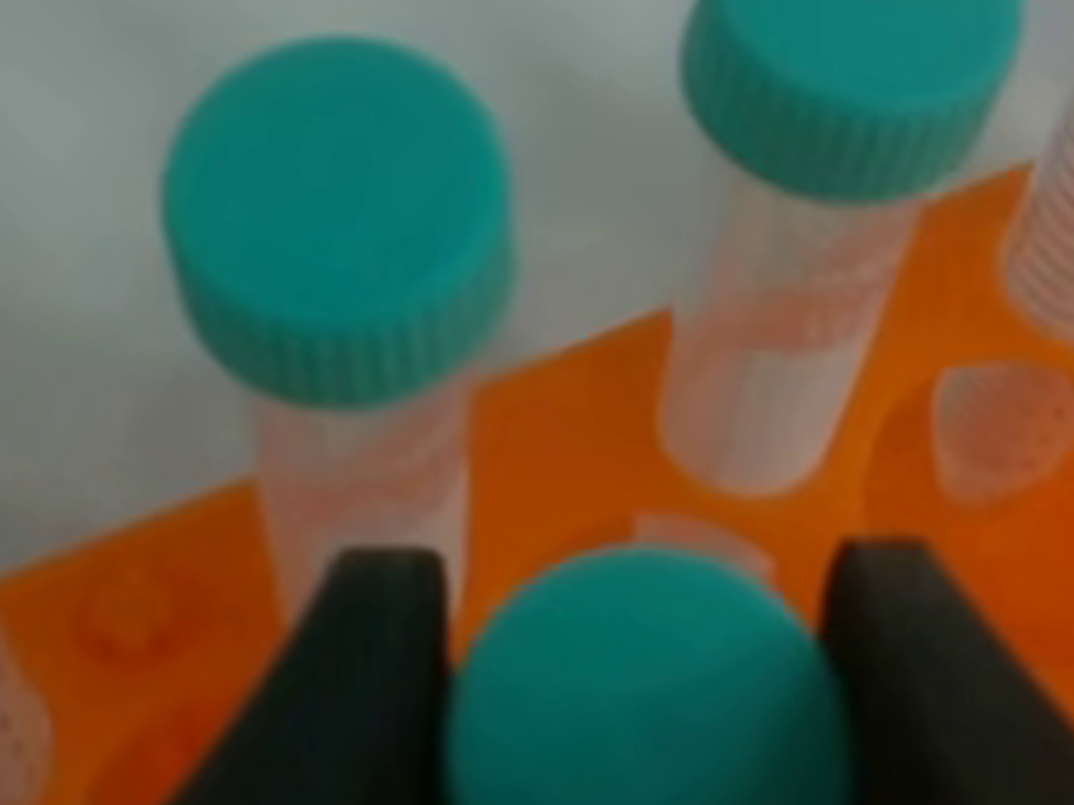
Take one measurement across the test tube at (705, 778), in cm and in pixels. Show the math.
Real size ≈ 2.0 cm
Edge pixels: (446, 778), (851, 778)
Size in the image = 851 - 446 = 405 px
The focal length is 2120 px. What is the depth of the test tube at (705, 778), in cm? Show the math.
Depth = focal length × real size / size in the image = 2120 × 2.0 / 405 = 10.5 cm
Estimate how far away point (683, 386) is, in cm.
17.8
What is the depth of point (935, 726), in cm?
9.8
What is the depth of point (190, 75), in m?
0.262
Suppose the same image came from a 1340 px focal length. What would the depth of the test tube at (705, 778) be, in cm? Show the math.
Depth = focal length × real size / size in the image = 1340 × 2.0 / 405 = 6.6 cm
